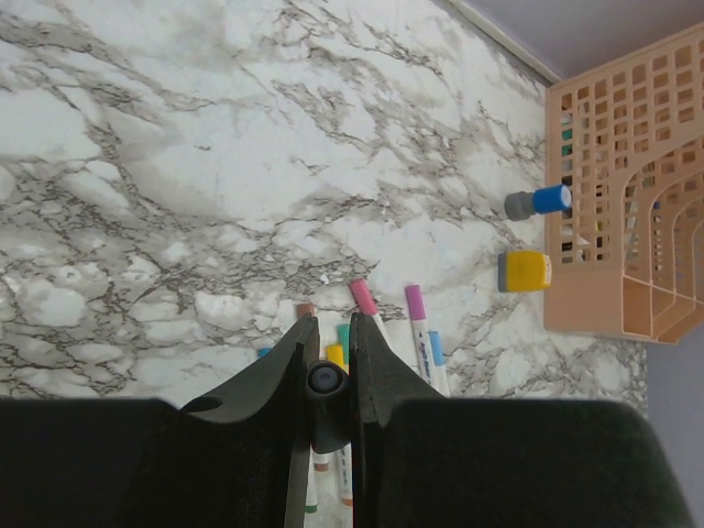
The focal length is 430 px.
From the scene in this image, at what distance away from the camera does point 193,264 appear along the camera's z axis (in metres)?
0.28

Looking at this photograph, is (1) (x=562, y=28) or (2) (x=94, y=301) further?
(1) (x=562, y=28)

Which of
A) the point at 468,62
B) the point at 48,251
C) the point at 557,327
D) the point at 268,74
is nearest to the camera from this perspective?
the point at 48,251

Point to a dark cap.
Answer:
(326, 381)

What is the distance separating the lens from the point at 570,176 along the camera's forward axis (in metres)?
0.53

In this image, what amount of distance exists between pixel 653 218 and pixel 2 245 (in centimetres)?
69.4

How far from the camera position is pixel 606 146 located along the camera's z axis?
0.50 meters

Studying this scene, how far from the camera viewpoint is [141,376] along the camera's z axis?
25.2 centimetres

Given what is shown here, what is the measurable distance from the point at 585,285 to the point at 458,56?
11.46 inches

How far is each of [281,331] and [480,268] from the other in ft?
0.78

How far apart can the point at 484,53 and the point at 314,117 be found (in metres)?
0.27

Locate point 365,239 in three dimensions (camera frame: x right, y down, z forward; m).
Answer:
(0.008, -0.026, 0.363)

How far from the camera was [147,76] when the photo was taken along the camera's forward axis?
267mm

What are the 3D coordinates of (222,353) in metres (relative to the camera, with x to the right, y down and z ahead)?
(-0.088, 0.055, 0.283)

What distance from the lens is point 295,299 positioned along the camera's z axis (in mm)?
318

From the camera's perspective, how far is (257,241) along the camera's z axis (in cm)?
30.4

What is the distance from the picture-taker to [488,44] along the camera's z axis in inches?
19.57

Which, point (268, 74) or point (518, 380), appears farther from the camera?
point (518, 380)
